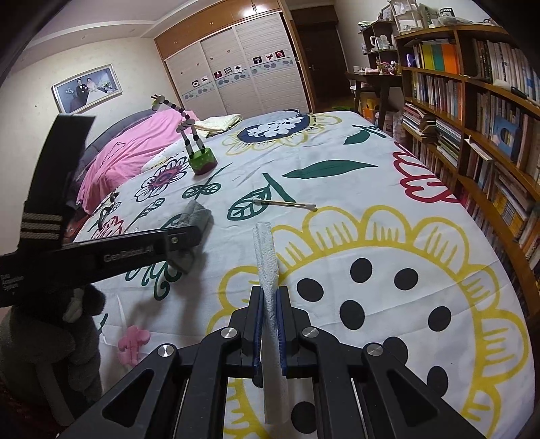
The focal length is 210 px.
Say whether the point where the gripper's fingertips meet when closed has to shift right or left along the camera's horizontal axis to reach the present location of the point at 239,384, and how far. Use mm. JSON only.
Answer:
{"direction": "left", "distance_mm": 21}

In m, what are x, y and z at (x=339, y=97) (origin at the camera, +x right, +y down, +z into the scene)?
(1.465, -3.028, 3.576)

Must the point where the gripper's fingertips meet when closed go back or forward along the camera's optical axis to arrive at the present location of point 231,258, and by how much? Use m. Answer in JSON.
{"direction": "forward", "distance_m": 0.051}

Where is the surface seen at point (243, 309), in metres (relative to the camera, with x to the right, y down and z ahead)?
(-0.014, 0.036, 0.099)

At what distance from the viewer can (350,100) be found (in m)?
3.304

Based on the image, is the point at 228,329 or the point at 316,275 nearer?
the point at 228,329

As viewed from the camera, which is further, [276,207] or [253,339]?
[276,207]

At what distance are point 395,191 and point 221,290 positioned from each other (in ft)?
0.615

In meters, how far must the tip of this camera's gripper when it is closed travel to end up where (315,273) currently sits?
0.037

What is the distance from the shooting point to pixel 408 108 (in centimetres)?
103.1

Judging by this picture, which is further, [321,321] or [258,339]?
[321,321]

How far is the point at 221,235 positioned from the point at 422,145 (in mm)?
1553

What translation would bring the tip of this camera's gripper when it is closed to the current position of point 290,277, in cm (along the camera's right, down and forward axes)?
(1.3, -0.7, 2.2)

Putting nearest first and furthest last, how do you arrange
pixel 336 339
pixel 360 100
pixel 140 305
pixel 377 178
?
pixel 336 339
pixel 140 305
pixel 377 178
pixel 360 100

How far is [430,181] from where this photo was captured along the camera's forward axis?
0.173 meters

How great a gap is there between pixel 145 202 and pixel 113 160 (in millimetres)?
1513

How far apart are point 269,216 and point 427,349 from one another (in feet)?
0.578

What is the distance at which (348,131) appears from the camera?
0.303 metres

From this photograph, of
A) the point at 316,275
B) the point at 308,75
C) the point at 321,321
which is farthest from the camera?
the point at 308,75

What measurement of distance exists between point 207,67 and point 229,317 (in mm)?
4089

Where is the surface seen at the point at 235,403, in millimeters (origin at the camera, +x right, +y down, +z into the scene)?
(-22, 102, 97)

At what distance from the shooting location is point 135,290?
0.610ft

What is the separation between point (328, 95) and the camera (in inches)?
148.83

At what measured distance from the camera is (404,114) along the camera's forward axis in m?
1.133

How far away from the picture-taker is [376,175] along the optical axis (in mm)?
204

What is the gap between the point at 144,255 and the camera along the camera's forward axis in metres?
0.102
